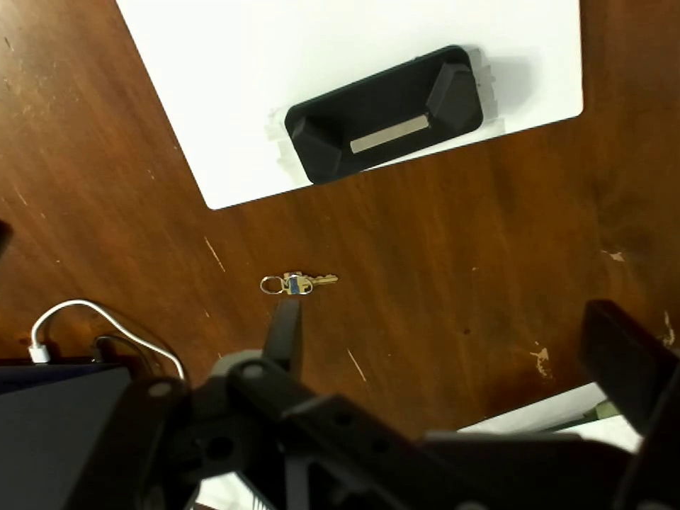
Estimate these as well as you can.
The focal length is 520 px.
Please report the distance between the lens and the surface at (x=9, y=486).
A) 39.8 inches B) 20.5 inches
B
Tell me if the surface at (x=86, y=23) is beyond 20 inches from the camera.
A) Yes B) No
B
Depth estimate for the surface at (x=535, y=187), please.
A) 16.6 inches B) 31.5 inches
A
What is the distance between the camera and the surface at (x=198, y=166)?
A) 16.2 inches B) 4.4 inches C) 8.4 inches D) 2.3 inches
A
Which is further off, the surface at (x=402, y=117) or the surface at (x=179, y=450)?
A) the surface at (x=402, y=117) B) the surface at (x=179, y=450)
A
Work out how far the surface at (x=218, y=156) is from the surface at (x=402, y=117).
A) 30.9 inches B) 17.6 inches C) 5.7 inches D) 10.0 inches
C
